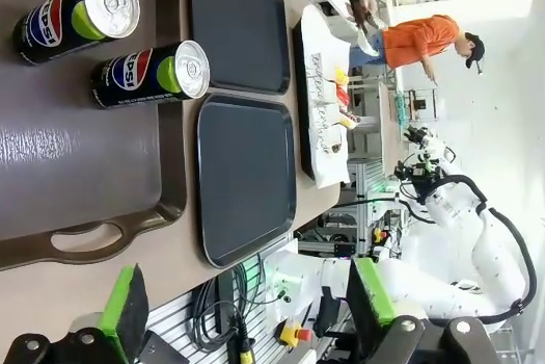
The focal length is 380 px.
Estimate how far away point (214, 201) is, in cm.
55.2
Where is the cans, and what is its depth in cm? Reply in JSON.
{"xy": [151, 74], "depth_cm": 31.5}
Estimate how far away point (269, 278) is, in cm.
104.8
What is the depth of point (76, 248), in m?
0.336
